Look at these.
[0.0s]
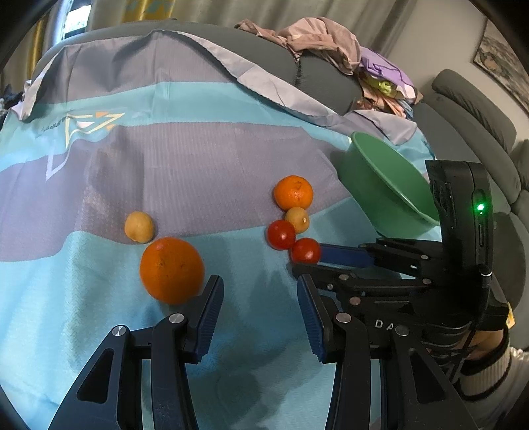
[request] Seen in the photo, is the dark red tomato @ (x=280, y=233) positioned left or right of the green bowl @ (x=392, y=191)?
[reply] Left.
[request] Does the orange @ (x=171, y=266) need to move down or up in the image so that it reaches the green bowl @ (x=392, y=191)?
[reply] Up.
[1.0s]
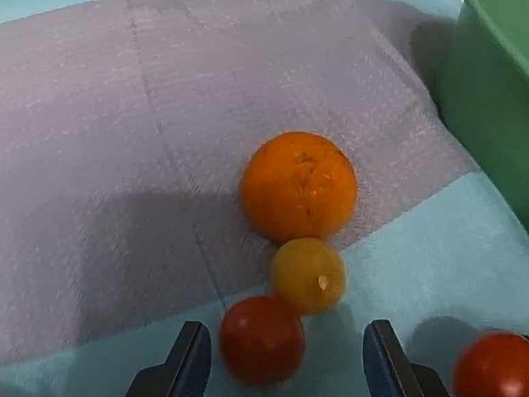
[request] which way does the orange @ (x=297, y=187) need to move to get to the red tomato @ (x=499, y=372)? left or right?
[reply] Right.
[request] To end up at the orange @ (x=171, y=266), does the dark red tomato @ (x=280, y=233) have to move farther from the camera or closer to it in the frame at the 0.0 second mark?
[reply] Closer.
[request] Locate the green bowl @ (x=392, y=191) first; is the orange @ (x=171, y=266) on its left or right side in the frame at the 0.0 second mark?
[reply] Left.
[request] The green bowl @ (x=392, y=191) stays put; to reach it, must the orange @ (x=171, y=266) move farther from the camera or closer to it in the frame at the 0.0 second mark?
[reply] Farther.
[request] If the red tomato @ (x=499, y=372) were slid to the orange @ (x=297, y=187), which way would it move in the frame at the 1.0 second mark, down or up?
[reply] Up.
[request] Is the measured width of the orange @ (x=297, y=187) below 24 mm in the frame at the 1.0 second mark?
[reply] No.
